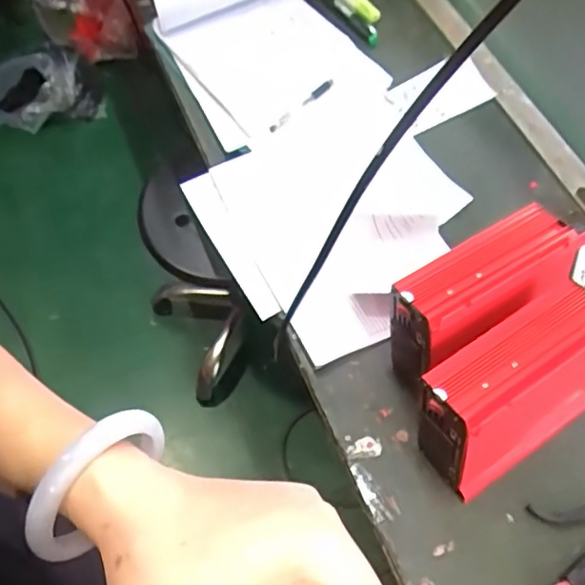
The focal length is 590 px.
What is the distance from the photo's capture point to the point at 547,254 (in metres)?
0.51

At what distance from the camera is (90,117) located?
5.543ft

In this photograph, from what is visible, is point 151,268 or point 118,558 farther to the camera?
point 151,268

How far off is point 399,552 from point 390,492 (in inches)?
2.14

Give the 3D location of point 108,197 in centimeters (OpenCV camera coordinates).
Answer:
(-47.1, -24.2, 151.9)

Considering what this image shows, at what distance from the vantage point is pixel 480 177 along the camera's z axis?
2.352 feet

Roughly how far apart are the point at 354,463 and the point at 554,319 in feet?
0.78

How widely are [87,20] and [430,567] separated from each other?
153.9cm

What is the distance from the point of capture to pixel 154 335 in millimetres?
1425

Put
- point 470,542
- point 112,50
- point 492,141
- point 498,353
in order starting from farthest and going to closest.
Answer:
point 112,50 > point 492,141 > point 470,542 > point 498,353

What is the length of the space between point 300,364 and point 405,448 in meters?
0.14

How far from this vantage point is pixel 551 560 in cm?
54.1

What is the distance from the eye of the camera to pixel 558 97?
30.74 inches

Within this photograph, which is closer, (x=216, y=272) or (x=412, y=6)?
(x=412, y=6)

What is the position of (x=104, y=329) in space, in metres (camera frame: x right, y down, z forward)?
(-0.449, 0.087, 1.416)

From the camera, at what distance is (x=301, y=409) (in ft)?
4.36

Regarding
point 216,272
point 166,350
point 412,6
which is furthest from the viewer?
point 166,350

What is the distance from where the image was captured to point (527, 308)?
1.701 feet

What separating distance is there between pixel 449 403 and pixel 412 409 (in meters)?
0.14

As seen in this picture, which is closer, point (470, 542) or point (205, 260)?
point (470, 542)

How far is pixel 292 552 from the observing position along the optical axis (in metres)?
0.22

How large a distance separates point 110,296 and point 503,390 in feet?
3.78

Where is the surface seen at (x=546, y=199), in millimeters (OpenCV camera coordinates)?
(306, -112, 716)
